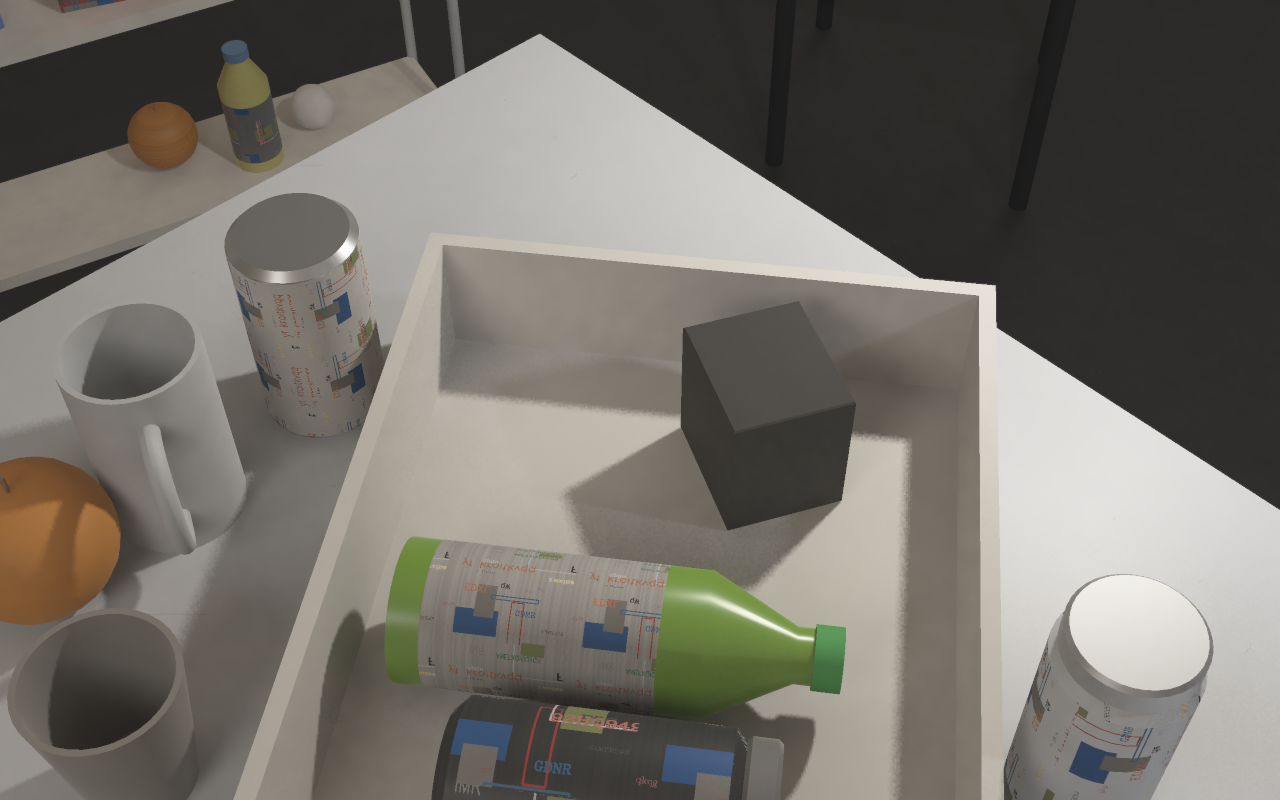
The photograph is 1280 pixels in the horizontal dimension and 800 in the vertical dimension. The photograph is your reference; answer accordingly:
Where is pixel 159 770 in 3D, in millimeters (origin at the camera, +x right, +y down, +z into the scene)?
(-203, 156, 651)

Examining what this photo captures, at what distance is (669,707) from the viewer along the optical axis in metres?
0.680

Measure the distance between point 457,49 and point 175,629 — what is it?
127.3 cm

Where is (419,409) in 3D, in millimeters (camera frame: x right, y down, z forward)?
(-116, 5, 810)

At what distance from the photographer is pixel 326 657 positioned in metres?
0.686

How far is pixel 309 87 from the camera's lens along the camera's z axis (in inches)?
77.14

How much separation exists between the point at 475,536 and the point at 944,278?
61.88 inches

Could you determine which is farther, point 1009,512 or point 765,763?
point 1009,512

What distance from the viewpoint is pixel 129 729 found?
0.707 m

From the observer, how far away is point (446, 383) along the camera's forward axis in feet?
2.803

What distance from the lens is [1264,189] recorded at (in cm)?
237.4

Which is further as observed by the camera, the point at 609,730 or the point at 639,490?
the point at 639,490

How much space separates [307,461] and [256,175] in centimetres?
119.4

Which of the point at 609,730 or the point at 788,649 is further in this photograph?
the point at 788,649

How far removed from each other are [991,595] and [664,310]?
0.254 meters

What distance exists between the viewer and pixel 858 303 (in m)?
0.812

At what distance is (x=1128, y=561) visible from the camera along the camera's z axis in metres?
0.775
